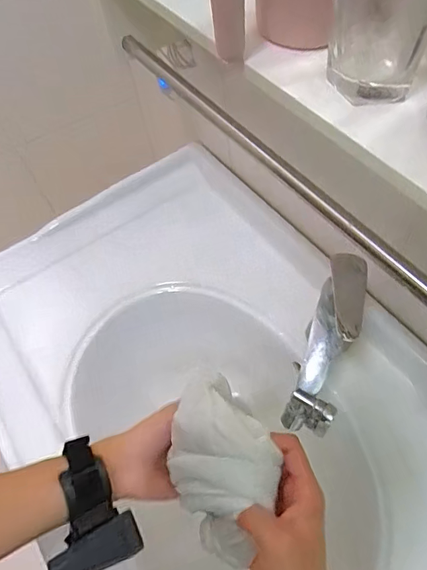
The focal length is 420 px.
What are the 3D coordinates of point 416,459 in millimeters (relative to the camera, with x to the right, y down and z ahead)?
(245, 207, 501)

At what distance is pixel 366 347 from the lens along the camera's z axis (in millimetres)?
551

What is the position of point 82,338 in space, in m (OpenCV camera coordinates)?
(-0.187, 0.073, 0.647)

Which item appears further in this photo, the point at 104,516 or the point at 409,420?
the point at 409,420

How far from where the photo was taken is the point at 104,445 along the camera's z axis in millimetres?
416

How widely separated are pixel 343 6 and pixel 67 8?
54.1cm

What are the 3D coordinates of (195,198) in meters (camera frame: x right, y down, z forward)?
(-0.026, -0.149, 0.697)

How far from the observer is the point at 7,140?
79.6 centimetres

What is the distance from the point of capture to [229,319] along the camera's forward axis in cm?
63.4

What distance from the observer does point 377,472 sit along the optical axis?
515mm

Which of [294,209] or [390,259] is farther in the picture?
[294,209]

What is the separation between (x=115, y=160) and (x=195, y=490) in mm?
652

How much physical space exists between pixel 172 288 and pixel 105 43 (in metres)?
0.375

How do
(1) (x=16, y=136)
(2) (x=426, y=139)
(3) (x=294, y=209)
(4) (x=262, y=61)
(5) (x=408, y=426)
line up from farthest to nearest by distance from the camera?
1. (1) (x=16, y=136)
2. (3) (x=294, y=209)
3. (5) (x=408, y=426)
4. (4) (x=262, y=61)
5. (2) (x=426, y=139)

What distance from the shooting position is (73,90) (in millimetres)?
730

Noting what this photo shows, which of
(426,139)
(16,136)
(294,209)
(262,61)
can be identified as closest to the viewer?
(426,139)

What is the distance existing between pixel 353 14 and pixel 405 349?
16.56 inches

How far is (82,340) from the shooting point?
0.648 m

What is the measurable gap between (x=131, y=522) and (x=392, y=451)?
0.314m

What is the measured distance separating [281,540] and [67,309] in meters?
0.465

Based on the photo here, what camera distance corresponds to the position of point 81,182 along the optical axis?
858 mm

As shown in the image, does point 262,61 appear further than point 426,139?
Yes

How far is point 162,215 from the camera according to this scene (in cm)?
70.2
